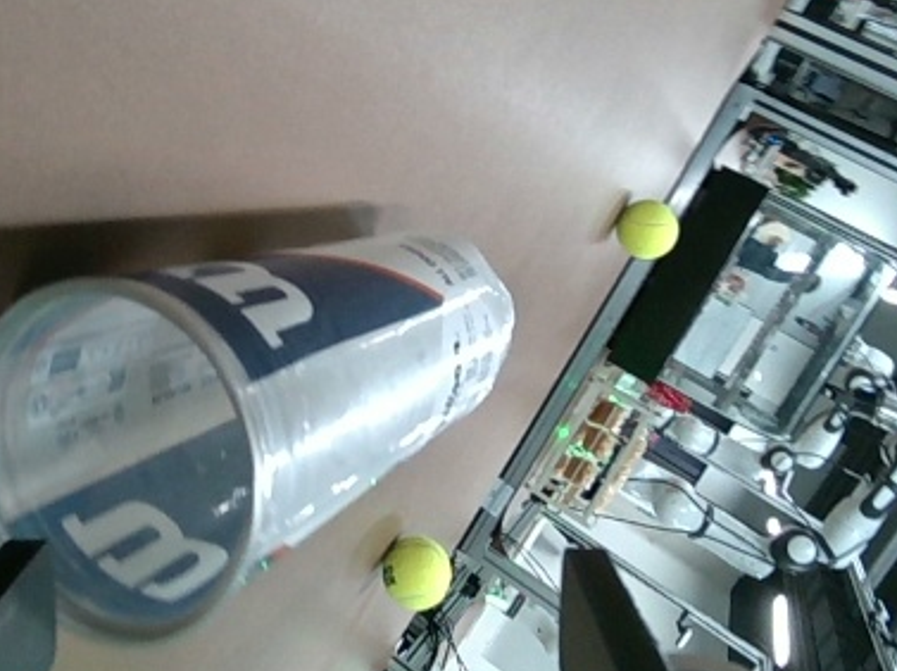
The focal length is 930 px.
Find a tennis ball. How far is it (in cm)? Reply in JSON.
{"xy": [415, 567], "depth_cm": 88.0}
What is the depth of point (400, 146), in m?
0.349
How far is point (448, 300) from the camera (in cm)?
28.1
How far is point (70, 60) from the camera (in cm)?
17.4
